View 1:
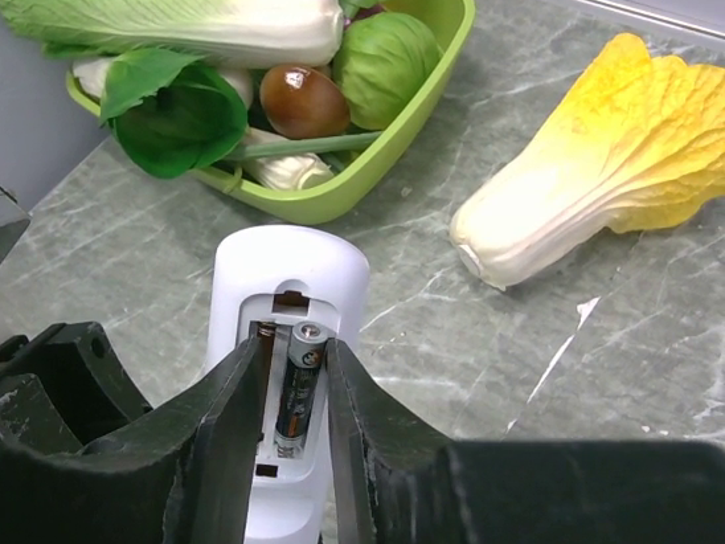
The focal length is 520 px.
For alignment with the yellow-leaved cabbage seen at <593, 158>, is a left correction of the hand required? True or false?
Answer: False.
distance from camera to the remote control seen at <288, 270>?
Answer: Approx. 14.4 centimeters.
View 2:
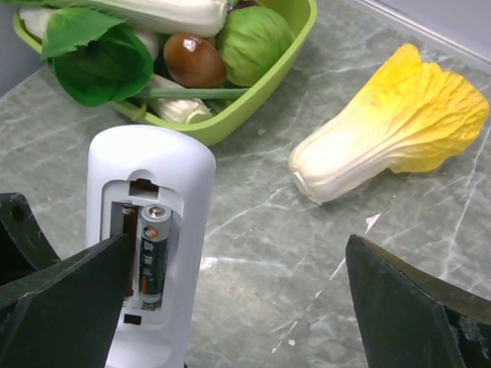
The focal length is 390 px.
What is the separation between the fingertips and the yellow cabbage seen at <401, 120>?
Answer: Approx. 31.3 centimeters.
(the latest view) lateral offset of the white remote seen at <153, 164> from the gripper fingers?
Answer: Left: 2.6 centimeters.
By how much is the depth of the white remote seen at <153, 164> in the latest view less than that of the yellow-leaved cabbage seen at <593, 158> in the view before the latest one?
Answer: 21.9 centimeters.
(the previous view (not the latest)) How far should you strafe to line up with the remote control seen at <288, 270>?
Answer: Left: 0.1 centimeters.
